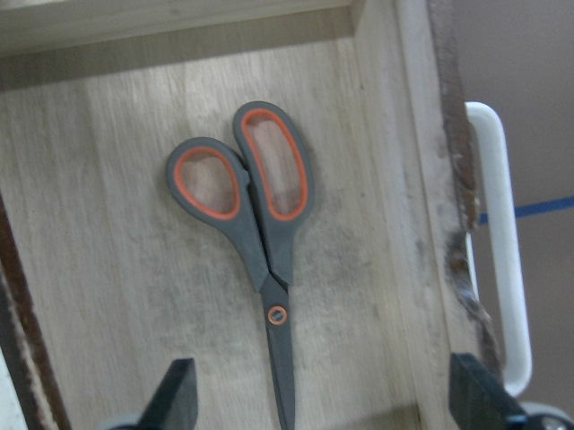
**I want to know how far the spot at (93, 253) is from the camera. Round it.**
0.23 m.

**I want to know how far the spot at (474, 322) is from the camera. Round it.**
0.19 m.

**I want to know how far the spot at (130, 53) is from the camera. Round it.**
0.22 m.

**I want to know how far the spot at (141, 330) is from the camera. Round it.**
0.24 m.

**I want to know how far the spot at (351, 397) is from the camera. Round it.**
0.25 m.

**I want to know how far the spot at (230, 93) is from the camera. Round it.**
0.23 m.

